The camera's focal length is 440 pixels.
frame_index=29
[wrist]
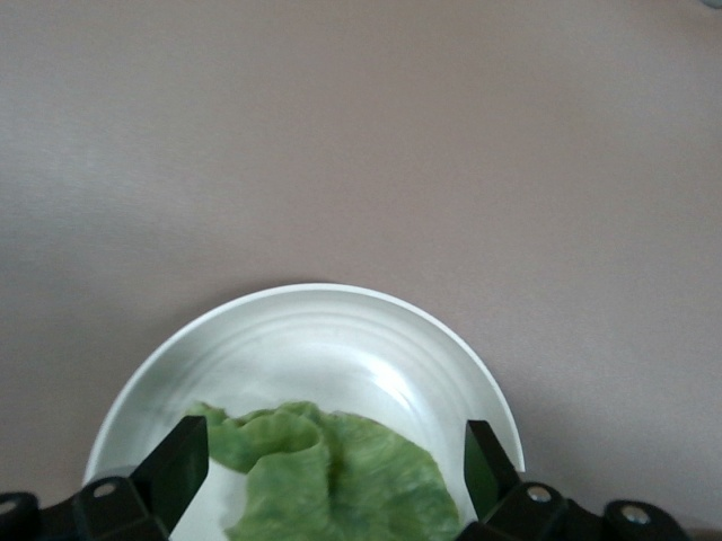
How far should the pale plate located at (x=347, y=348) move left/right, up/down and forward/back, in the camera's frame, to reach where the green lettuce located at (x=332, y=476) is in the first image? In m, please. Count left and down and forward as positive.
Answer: [0.006, 0.057, -0.013]
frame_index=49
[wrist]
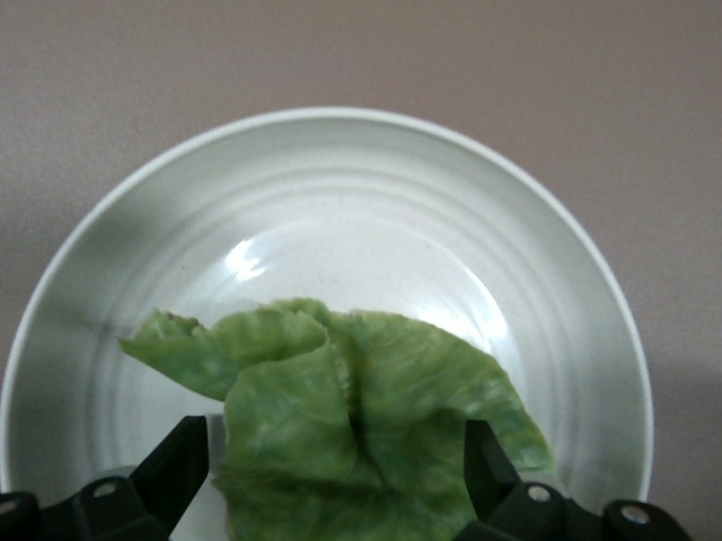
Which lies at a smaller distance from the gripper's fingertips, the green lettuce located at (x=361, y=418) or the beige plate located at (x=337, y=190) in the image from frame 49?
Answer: green lettuce
